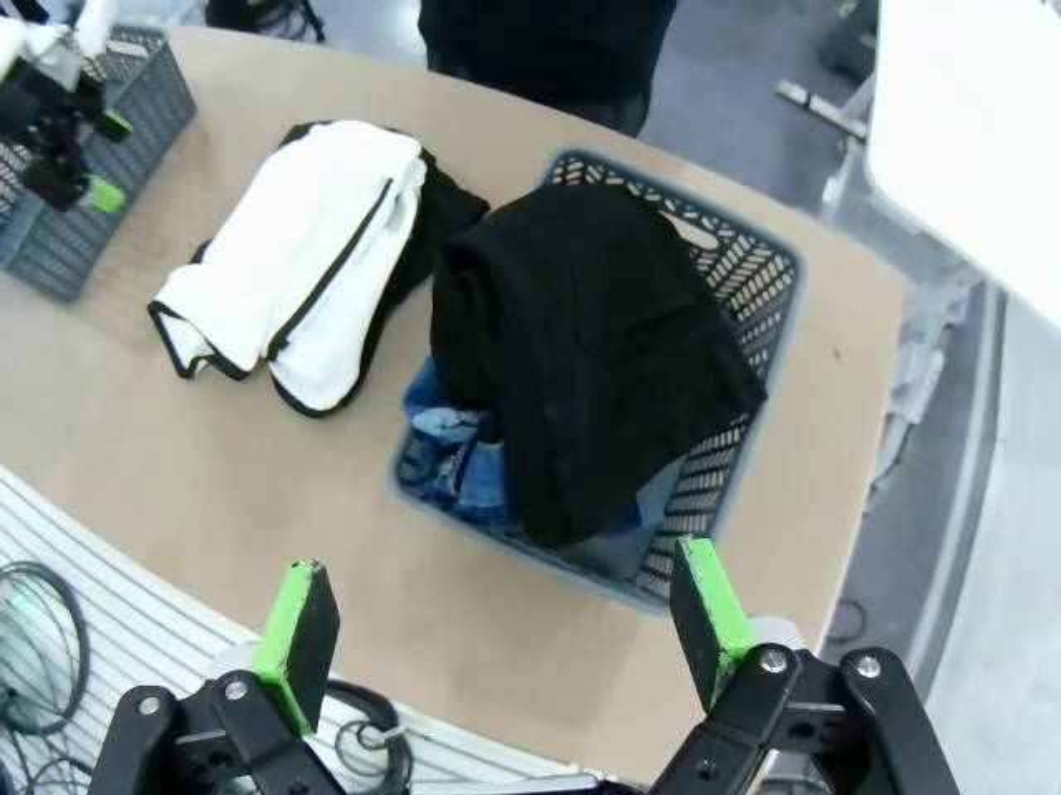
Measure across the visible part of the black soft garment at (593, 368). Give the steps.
Real size ~ 20.0 cm
Endpoints: (499, 209), (655, 473)
Apparent size = sqrt((655 - 499)**2 + (473 - 209)**2) = 307 px
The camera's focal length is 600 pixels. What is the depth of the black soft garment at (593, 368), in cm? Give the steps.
Distance from the camera = focal length * real size / apparent size = 600 * 20.0 / 307 = 39.1 cm
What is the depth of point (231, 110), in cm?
57.6
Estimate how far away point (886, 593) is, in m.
1.407
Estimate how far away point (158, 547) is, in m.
0.480
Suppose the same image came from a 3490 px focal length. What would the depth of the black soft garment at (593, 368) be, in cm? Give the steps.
Distance from the camera = focal length * real size / apparent size = 3490 * 20.0 / 307 = 227.4 cm
